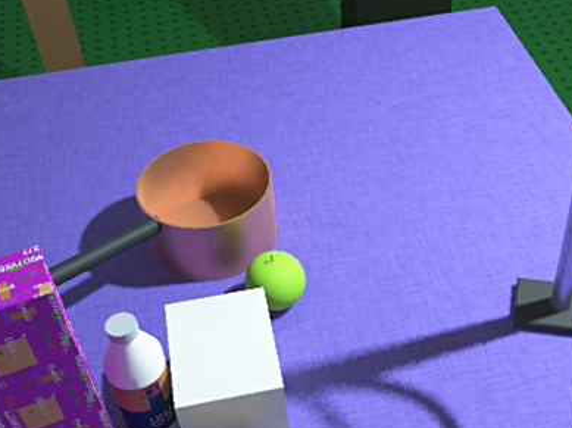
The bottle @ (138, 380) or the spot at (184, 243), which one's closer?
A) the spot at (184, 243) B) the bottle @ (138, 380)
B)
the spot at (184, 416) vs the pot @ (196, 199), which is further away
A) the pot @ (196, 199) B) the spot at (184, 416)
A)
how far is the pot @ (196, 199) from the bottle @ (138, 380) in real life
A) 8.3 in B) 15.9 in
B)
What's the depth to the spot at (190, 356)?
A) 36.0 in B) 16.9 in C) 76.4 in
A)
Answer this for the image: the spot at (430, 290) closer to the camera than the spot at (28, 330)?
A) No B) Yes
A)
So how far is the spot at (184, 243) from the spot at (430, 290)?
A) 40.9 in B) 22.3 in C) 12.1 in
C)
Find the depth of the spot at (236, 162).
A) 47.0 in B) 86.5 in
A)
